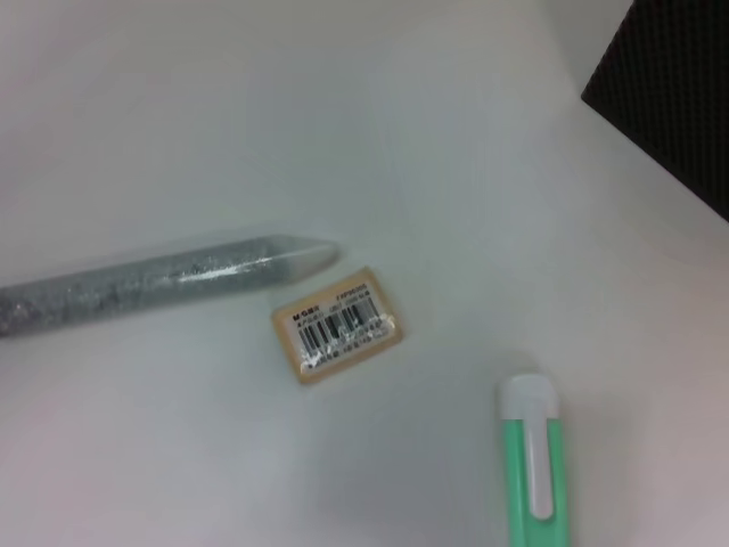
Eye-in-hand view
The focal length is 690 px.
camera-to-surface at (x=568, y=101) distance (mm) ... 211
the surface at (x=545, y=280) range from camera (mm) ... 201
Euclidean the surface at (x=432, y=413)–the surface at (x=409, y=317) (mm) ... 28
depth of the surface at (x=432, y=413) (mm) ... 195
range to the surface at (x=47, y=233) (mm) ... 210
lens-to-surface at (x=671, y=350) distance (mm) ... 196
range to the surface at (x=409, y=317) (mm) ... 200
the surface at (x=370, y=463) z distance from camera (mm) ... 193
